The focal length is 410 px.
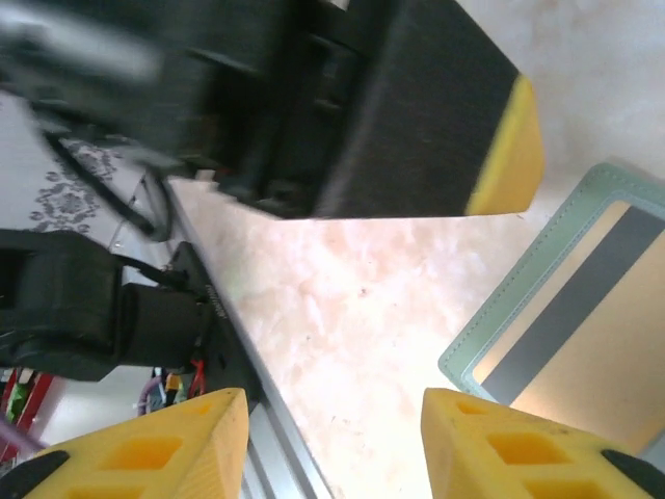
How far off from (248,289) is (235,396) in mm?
235

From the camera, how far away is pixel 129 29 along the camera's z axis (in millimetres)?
85

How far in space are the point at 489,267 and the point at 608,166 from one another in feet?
0.20

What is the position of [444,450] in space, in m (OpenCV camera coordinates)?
(0.021, 0.037, 0.077)

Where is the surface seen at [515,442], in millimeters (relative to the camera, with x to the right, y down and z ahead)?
(32, 33, 71)

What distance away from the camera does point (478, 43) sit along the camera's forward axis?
9.2 centimetres

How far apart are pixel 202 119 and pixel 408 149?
4.5 centimetres

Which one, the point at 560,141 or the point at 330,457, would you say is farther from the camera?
the point at 330,457

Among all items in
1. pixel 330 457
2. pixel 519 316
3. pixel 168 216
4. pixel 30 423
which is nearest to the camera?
pixel 519 316

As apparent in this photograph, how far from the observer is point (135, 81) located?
0.287ft

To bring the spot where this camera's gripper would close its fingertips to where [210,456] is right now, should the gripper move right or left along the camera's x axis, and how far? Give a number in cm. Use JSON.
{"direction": "left", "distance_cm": 2.1}

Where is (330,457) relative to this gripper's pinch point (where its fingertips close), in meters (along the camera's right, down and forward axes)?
(-0.002, 0.076, 0.129)

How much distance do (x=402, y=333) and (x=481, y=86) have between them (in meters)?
0.14

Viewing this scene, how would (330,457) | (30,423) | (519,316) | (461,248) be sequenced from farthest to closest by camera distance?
1. (30,423)
2. (330,457)
3. (461,248)
4. (519,316)

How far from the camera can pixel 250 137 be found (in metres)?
0.10

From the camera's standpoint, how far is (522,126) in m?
0.10

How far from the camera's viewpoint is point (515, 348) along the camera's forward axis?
15.9 centimetres

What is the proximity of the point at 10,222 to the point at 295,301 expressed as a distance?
454 mm

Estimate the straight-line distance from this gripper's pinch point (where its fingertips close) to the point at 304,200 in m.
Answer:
0.05

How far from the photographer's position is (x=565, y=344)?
146mm

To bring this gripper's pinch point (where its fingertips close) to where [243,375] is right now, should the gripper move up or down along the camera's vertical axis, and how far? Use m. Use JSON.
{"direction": "down", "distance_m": 0.049}

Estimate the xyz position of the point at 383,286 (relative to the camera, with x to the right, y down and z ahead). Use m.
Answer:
(0.028, 0.018, 0.225)

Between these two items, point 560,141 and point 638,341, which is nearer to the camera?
point 638,341

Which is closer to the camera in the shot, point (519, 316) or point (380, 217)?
point (380, 217)

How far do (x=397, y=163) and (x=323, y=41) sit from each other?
0.03 m

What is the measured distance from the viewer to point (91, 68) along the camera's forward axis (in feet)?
0.29

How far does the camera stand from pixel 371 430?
20.8 centimetres
